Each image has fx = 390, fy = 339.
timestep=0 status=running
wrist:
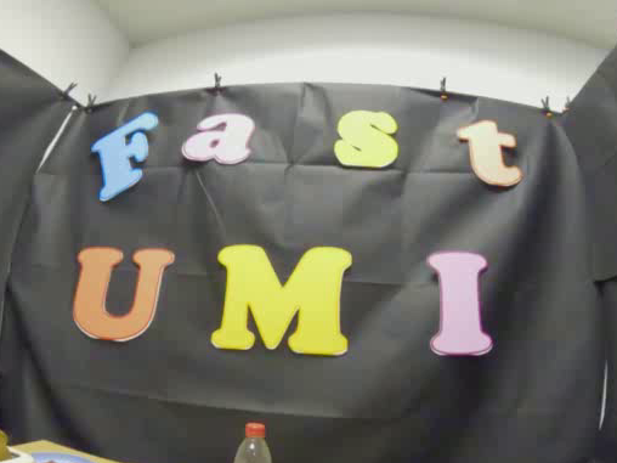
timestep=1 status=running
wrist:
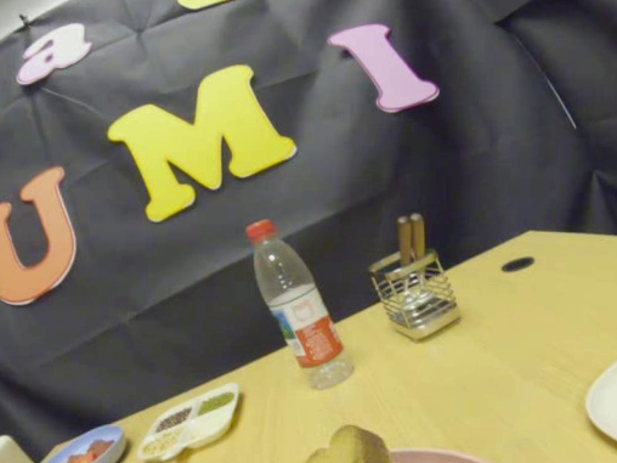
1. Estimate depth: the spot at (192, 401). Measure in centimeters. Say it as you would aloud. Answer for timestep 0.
eighty-nine centimetres
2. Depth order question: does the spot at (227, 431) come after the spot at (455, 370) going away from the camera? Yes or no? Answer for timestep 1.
yes
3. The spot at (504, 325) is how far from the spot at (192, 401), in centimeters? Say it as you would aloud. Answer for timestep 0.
eighty-seven centimetres
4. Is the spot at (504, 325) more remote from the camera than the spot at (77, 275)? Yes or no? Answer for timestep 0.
no
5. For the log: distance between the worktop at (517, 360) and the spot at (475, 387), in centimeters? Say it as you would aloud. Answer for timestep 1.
five centimetres
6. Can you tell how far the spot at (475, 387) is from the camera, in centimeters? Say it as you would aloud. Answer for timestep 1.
twenty-nine centimetres
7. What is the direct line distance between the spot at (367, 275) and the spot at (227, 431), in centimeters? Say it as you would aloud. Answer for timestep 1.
fifty-two centimetres
